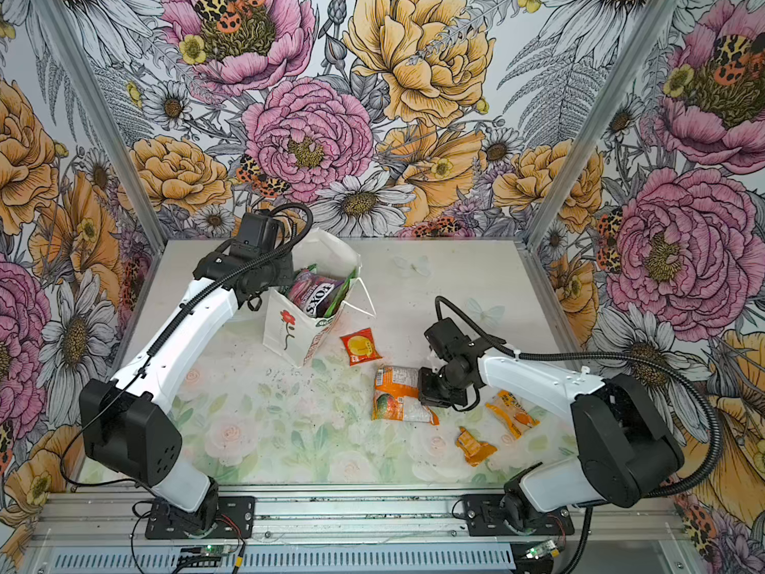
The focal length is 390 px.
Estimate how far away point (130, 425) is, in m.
0.42
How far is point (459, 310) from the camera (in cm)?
69.1
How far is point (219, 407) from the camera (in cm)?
89.5
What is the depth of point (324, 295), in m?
0.82
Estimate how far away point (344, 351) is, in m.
0.98
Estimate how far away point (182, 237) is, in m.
1.26
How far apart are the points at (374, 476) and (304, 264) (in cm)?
49.5
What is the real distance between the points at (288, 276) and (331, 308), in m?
0.14
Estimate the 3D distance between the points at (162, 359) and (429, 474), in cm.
61.6
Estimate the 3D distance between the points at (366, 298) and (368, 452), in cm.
33.0
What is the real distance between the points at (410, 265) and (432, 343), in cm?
43.7
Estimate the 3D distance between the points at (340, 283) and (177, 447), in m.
0.47
